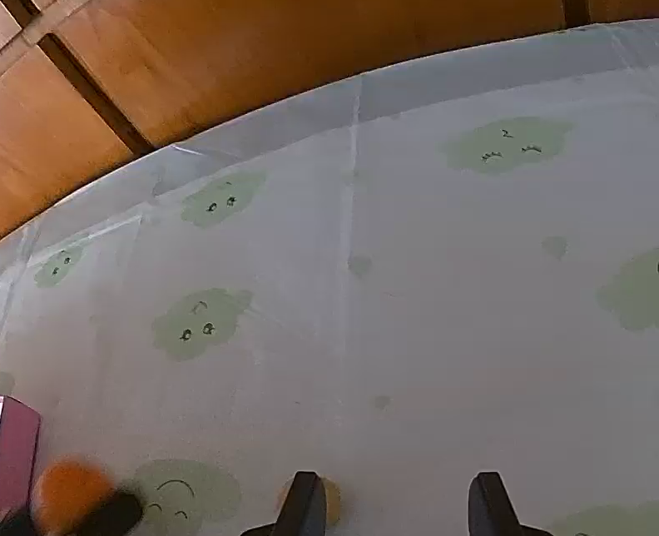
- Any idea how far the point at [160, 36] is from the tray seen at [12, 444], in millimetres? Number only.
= 312
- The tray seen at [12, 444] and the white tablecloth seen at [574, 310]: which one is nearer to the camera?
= white tablecloth
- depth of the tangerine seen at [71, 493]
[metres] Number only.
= 0.192
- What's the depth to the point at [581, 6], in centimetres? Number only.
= 31.2
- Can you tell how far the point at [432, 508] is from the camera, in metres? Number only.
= 0.171
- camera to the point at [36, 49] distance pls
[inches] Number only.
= 14.4
